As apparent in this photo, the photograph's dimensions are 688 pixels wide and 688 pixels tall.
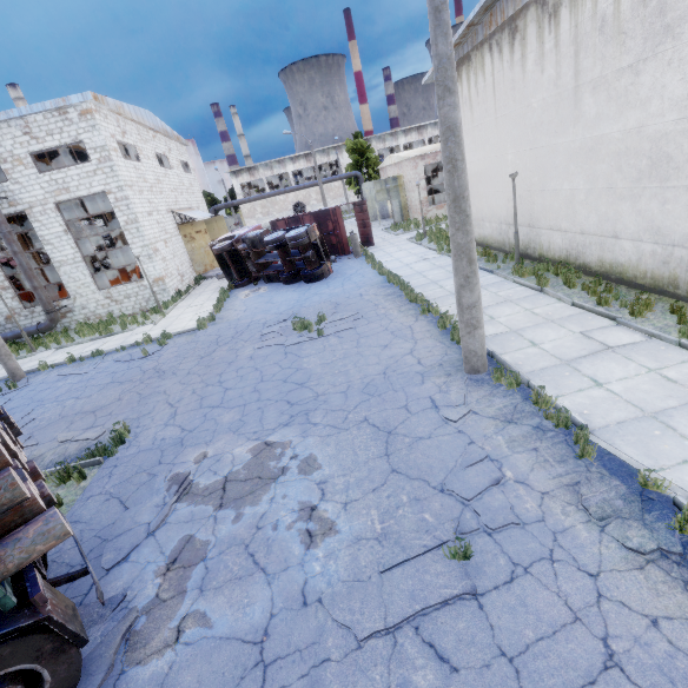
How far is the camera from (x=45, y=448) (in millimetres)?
9582

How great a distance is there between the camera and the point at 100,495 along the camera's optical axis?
7.24 metres

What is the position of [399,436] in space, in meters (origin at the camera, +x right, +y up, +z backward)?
(1.01, -1.67, -6.77)

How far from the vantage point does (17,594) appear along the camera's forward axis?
390cm

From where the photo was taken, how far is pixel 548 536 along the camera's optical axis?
4.44m

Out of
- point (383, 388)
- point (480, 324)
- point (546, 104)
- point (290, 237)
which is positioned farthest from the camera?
point (290, 237)

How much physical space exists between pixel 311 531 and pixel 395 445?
204cm

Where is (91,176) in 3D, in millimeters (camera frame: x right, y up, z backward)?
(-13812, 9176, -20869)

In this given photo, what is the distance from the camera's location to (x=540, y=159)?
12.7 meters

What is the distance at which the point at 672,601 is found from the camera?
11.7ft

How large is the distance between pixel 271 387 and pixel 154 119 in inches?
1136

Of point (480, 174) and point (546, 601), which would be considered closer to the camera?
point (546, 601)

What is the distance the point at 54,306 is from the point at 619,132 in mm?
27115

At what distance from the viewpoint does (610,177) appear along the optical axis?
10.0m

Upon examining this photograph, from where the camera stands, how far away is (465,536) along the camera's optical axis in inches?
185

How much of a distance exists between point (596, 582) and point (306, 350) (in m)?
8.83

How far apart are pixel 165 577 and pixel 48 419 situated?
8.74 meters

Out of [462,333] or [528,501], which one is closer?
[528,501]

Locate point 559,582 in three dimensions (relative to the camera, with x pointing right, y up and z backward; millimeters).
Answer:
(2283, -2533, -3954)

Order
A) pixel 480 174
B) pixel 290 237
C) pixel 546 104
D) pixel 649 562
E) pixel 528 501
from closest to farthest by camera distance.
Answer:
pixel 649 562 < pixel 528 501 < pixel 546 104 < pixel 480 174 < pixel 290 237

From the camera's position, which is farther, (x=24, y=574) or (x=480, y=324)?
(x=480, y=324)

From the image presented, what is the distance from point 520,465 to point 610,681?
260 centimetres

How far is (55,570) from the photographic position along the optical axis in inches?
227
